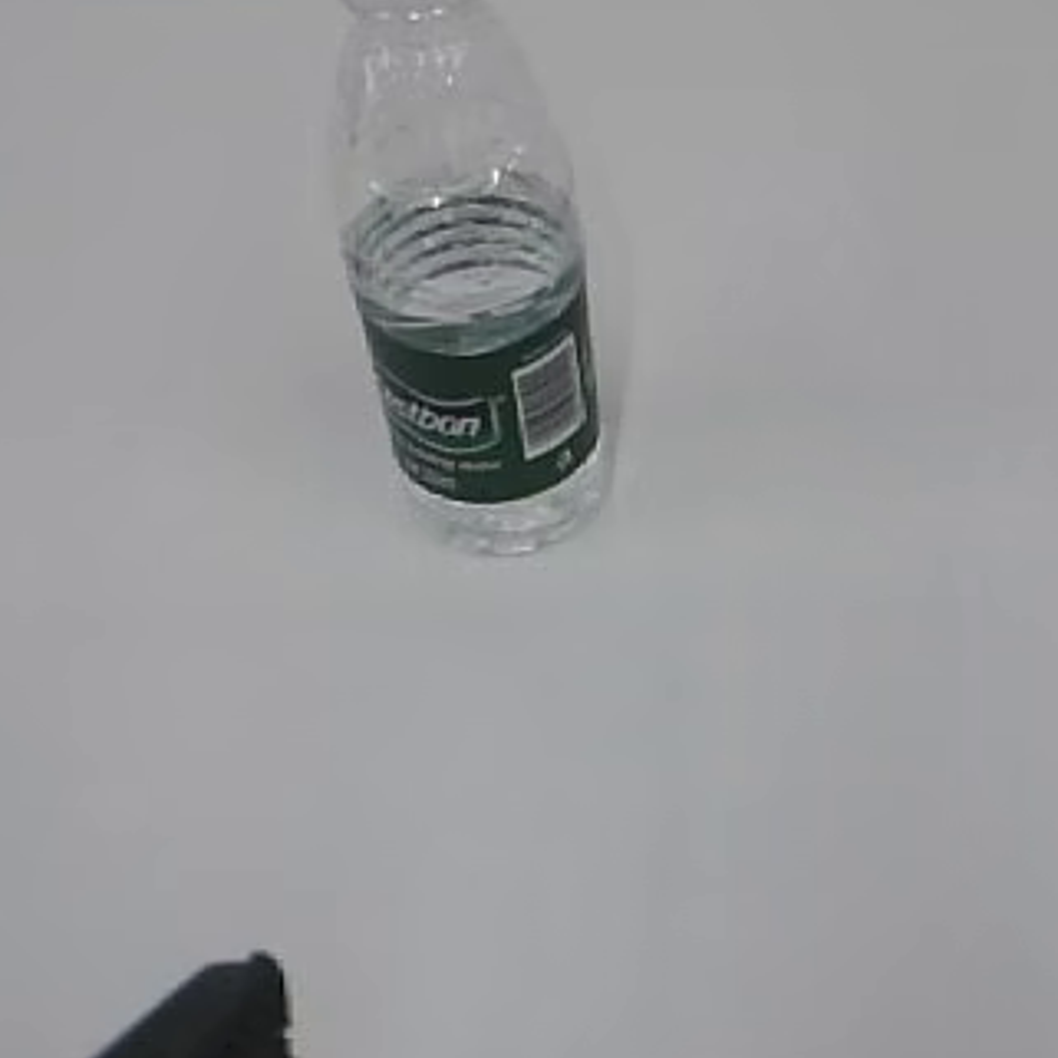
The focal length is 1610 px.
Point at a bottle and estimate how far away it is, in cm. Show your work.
Location: (469, 255)
Endpoints: (345, 257), (580, 227)
Size in the image = sqrt((580 - 345)^2 + (257 - 227)^2) = 237 px
Physical size ≈ 5.7 cm
Distance from the camera = focal length * physical size / size in the image = 1610 * 5.7 / 237 = 38.7 cm
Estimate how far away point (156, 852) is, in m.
0.394
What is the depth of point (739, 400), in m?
0.490
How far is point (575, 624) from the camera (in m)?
0.438
